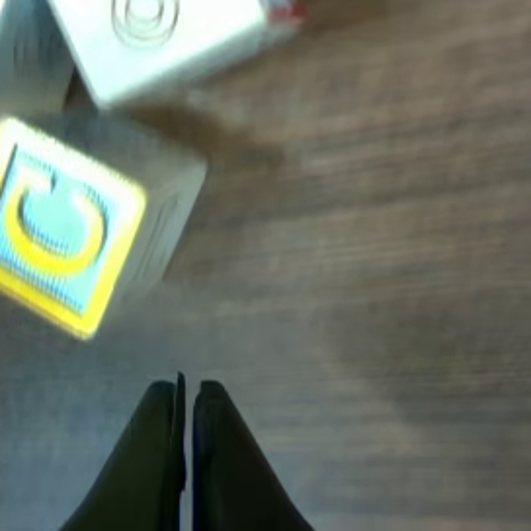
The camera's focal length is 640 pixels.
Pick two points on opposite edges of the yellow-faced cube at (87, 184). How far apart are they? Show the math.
Actual size ≈ 4.0 cm
Endpoints: (28, 304), (121, 117)
Size in the image = √((121 − 28)² + (304 − 117)²) = 209 px
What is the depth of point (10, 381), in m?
0.154
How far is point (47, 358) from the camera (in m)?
0.149
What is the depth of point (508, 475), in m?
0.117
